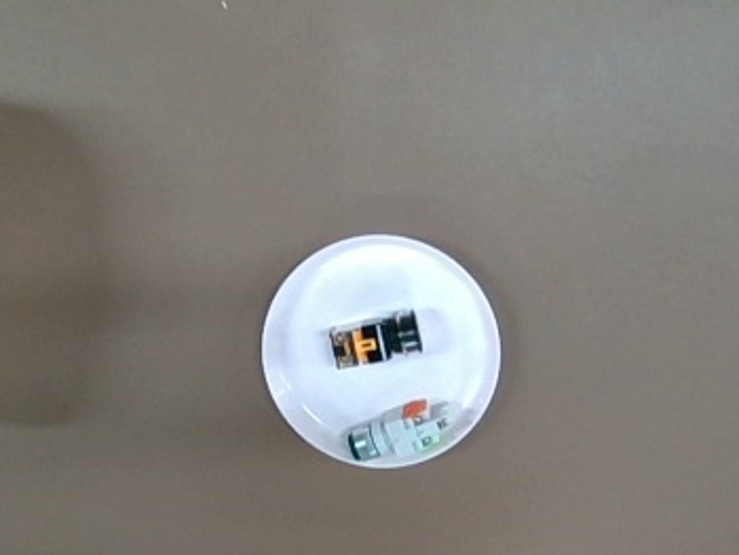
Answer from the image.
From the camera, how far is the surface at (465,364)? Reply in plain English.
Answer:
Maybe 633 millimetres.
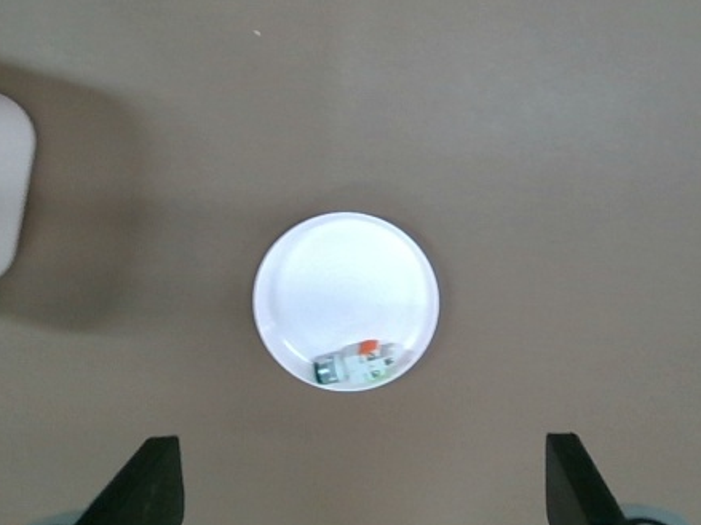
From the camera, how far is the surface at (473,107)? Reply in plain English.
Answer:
Maybe 597 millimetres.
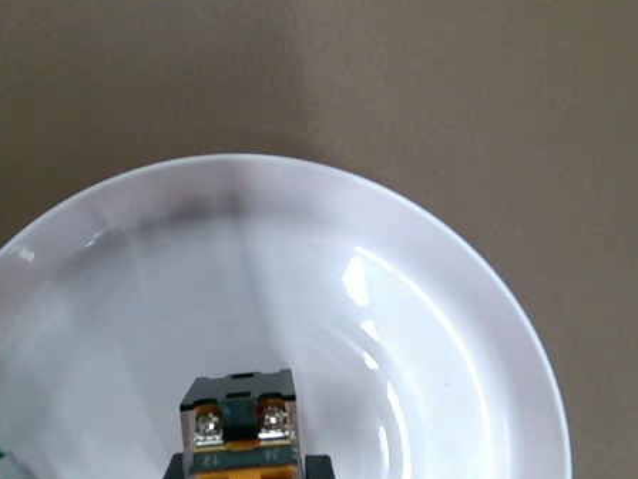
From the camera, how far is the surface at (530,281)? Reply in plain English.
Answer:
Maybe 172 millimetres.
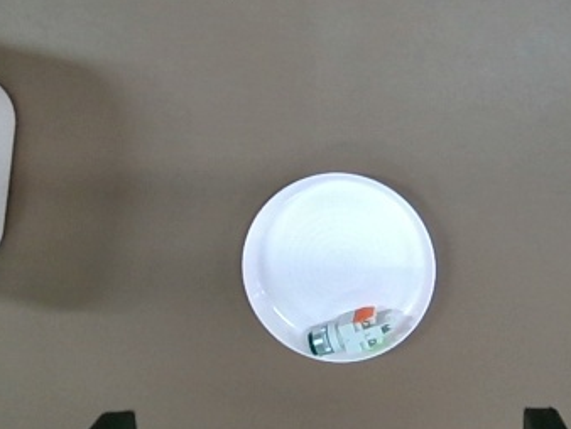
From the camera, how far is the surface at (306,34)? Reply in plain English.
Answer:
Maybe 610 millimetres.
